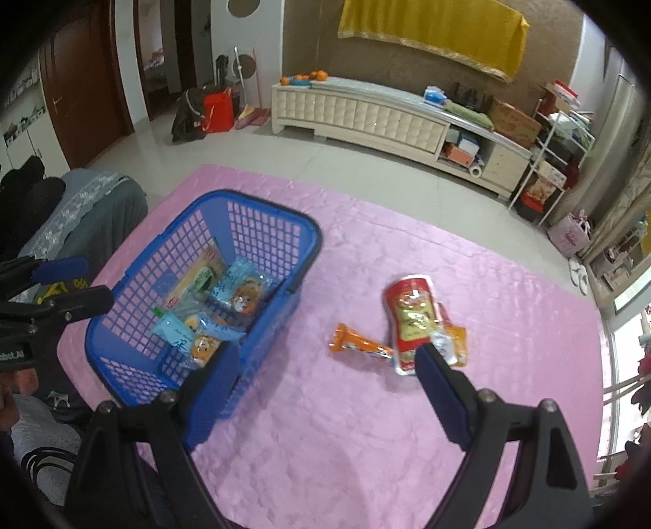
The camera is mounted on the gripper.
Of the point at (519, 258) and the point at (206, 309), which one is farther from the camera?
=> the point at (519, 258)
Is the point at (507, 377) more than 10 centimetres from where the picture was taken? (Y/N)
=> Y
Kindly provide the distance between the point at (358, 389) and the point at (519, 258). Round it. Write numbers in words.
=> one hundred thirty-one centimetres
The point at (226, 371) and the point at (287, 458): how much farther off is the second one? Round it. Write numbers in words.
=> fourteen centimetres
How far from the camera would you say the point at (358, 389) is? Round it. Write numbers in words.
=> twenty-nine centimetres
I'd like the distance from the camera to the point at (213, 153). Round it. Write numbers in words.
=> one hundred thirty-seven centimetres
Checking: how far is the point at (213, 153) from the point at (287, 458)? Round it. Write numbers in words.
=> one hundred sixty-eight centimetres
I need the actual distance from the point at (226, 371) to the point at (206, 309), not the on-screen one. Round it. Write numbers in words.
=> twenty-two centimetres
